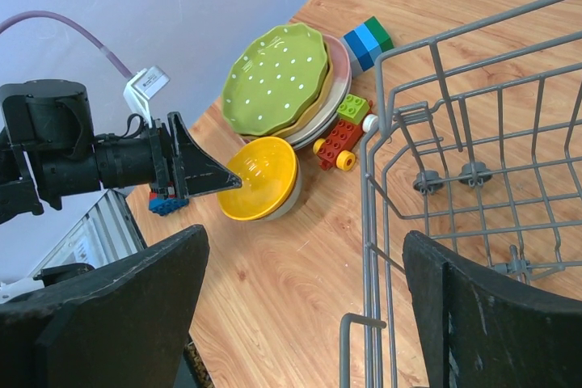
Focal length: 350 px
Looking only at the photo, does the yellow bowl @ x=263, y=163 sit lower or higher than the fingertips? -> higher
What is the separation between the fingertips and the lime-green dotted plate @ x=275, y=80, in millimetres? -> 437
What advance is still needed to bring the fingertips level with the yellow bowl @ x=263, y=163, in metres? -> 0.262
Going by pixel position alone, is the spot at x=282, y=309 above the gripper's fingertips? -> no
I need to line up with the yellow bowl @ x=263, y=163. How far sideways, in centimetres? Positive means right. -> -7.3
